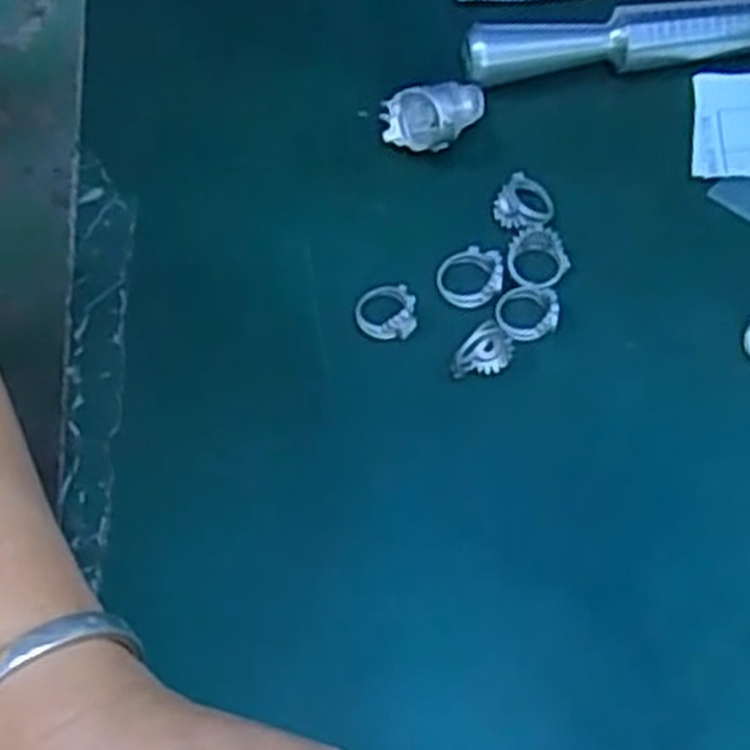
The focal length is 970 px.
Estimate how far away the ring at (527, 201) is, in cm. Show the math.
Edge pixels: (492, 204), (554, 204)
Physical span ≈ 2.3 cm
Span in pixels = 554 − 492 = 62 px
Depth = focal length × physical span ÷ span in pixels = 970 × 2.3 ÷ 62 = 36.0 cm
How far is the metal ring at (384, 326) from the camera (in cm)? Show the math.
Edge pixels: (353, 312), (415, 313)
Physical span ≈ 2.2 cm
Span in pixels = √((415 − 353)² + (313 − 312)²) = 62 px
Depth = focal length × physical span ÷ span in pixels = 970 × 2.2 ÷ 62 = 34.4 cm
